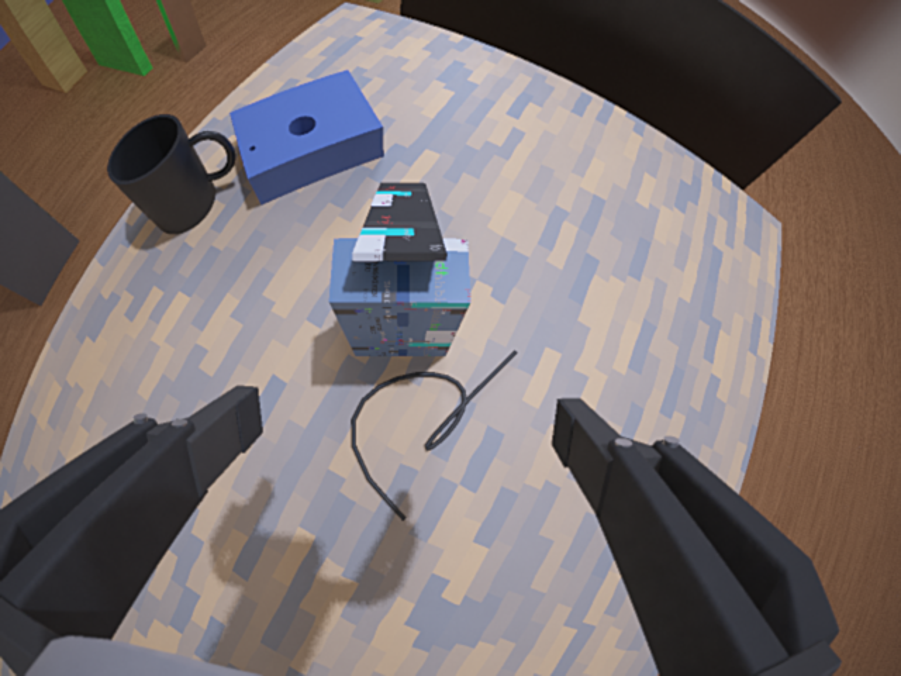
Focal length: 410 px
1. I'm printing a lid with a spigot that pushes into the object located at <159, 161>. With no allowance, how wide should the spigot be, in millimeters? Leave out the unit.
81
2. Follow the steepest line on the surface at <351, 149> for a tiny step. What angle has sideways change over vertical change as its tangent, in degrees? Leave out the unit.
0
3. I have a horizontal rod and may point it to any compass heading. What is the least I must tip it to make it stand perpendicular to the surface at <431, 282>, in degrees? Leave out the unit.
90
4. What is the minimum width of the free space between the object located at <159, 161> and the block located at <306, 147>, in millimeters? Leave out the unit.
5
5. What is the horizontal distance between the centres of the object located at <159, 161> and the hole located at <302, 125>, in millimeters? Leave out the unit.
159
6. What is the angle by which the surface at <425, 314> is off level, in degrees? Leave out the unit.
90
